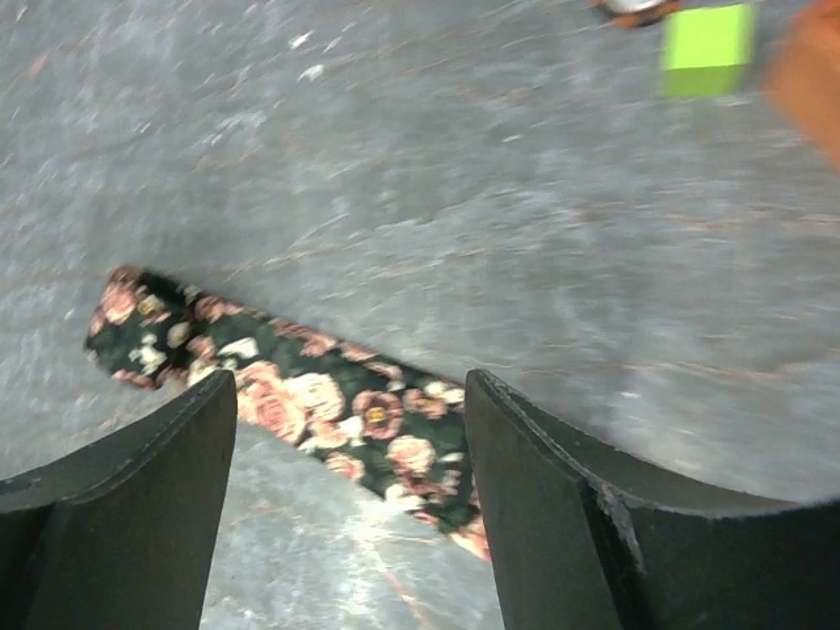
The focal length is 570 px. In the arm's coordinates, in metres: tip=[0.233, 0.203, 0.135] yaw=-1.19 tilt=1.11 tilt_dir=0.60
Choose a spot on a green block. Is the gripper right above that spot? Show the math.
Green block: at (708, 36)
Spot straight below the gripper: (462, 397)
Offset right in the image ≈ 0.108 m
Offset up in the image ≈ 0.136 m
Image right, in the arm's axes = (cos(yaw), sin(yaw)) = (cos(-1.19), sin(-1.19)) = (0.372, -0.928)
Image up, in the arm's axes = (-sin(yaw), cos(yaw)) = (0.928, 0.372)
Move = offset right × image right + offset up × image up = 0.108 × (0.372, -0.928) + 0.136 × (0.928, 0.372) = (0.166, -0.050) m
Target = tip + move = (0.233, 0.203) + (0.166, -0.050) = (0.399, 0.153) m
Distance to move = √(0.166² + (-0.050)²) = 0.173 m
Lined up (within 0.02 m)? 0.173 ≥ 0.02, so no
